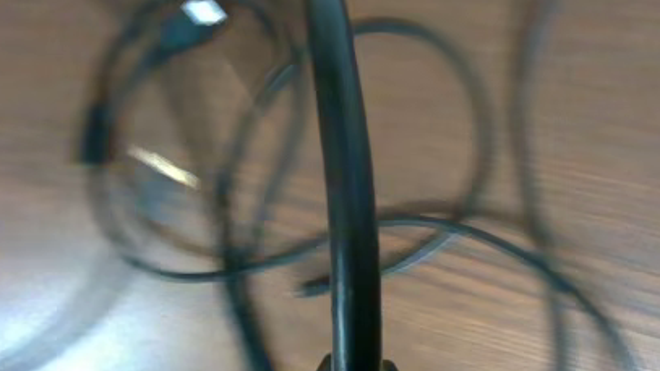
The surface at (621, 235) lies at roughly 9.7 inches from the camera.
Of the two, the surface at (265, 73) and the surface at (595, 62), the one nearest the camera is the surface at (595, 62).
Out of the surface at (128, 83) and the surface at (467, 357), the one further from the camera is the surface at (128, 83).
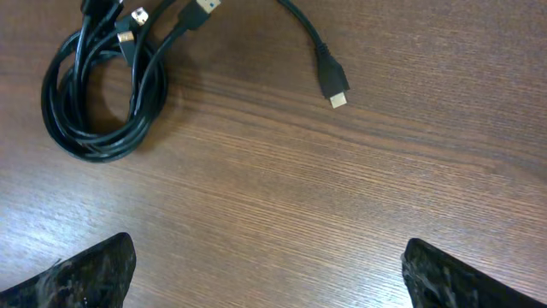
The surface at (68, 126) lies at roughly 9.9 inches from the camera.
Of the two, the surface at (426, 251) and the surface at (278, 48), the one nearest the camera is the surface at (426, 251).
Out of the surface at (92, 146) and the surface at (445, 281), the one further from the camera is the surface at (92, 146).
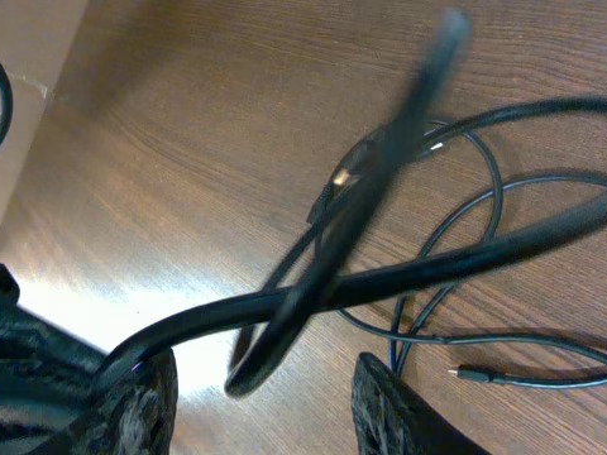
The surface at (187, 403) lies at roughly 16.8 inches from the camera.
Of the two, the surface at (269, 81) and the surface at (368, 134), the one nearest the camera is the surface at (368, 134).
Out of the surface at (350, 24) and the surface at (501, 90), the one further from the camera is the surface at (350, 24).
